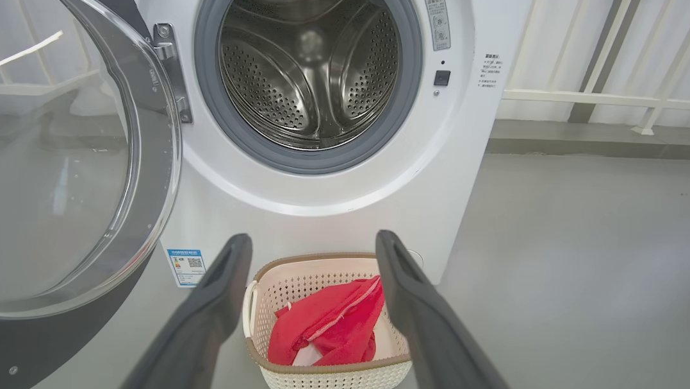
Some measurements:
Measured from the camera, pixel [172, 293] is 696 millimeters away.
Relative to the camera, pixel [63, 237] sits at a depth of 295 millimeters.
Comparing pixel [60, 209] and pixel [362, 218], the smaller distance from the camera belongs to pixel [60, 209].
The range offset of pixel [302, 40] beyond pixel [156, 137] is 436 millimeters.
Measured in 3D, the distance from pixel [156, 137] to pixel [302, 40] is 550 millimeters.
